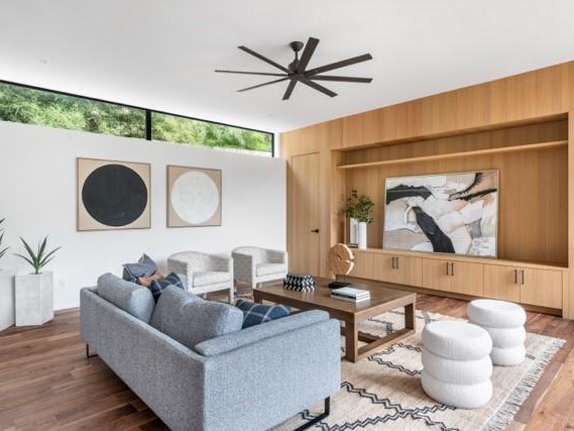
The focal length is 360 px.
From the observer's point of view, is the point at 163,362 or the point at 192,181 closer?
the point at 163,362

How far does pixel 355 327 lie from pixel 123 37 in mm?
3328

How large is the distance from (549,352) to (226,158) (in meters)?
5.06

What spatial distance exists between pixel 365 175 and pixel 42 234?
4872 mm

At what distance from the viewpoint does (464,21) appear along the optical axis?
305 centimetres

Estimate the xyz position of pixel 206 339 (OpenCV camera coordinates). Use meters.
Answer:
(-0.41, 0.64, 1.85)

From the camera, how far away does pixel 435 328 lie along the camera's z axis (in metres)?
2.42

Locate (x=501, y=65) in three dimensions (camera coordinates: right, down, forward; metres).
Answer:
(2.44, -1.71, 3.96)

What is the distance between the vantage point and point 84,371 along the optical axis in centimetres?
285

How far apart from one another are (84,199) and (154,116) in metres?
1.75

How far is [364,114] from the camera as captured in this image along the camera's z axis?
5861 millimetres

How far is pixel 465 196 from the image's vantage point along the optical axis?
501 cm

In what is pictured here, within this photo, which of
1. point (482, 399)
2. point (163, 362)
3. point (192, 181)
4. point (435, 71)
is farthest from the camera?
point (192, 181)

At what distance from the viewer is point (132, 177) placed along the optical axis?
16.9 feet

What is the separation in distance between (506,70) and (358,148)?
2.65 metres

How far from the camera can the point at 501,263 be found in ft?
14.3

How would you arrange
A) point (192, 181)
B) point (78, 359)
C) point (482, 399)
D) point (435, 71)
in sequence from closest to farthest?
point (482, 399) → point (78, 359) → point (435, 71) → point (192, 181)

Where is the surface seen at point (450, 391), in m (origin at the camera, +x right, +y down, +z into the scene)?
(1.03, 1.11, 2.21)

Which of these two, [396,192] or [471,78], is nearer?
[471,78]

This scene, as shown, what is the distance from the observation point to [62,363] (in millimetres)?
3009

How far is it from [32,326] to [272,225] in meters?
4.01

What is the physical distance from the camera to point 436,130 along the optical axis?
4997 millimetres
